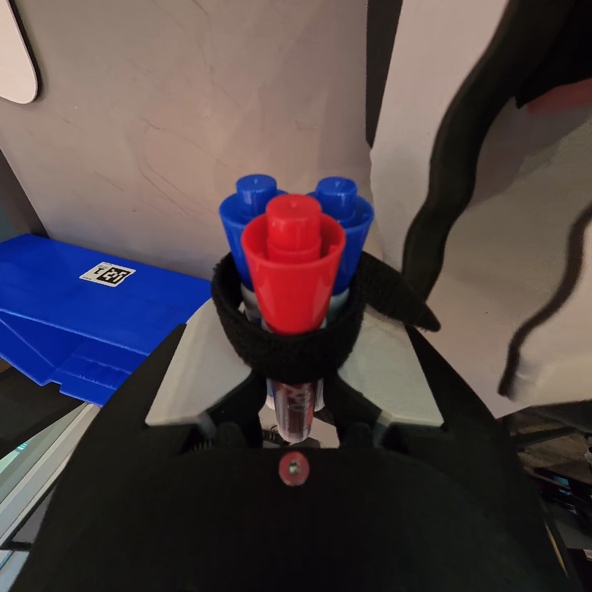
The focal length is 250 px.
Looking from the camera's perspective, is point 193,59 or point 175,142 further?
point 175,142

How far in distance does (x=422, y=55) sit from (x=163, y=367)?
4.14 inches

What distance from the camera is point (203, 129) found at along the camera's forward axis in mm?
168

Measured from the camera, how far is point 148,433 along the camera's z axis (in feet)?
0.20

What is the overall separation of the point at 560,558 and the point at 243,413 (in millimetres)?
69

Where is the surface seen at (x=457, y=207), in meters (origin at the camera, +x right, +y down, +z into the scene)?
(0.045, -0.025, 0.069)

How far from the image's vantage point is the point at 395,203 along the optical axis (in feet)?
0.23

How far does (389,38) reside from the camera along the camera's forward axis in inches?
2.44

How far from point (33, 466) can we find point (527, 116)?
5637 mm

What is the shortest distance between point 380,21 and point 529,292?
0.680 feet

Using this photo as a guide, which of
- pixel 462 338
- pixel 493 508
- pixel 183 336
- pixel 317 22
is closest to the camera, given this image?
pixel 493 508

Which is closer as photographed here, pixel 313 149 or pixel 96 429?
pixel 96 429

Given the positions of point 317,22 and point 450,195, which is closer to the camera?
point 450,195

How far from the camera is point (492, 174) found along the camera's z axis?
0.14m

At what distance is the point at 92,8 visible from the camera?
0.14 m

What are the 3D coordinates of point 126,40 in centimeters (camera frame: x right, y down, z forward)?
(-9.9, -15.0, 14.6)

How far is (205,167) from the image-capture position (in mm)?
186

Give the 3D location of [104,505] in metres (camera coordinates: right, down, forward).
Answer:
(-0.038, 0.042, 0.049)

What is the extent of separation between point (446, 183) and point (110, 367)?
0.47 m

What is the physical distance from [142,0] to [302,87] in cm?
9.5

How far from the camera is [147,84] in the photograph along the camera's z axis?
6.24 inches

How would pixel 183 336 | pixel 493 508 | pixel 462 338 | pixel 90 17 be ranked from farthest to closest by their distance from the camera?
1. pixel 462 338
2. pixel 90 17
3. pixel 183 336
4. pixel 493 508

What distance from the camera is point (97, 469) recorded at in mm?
54
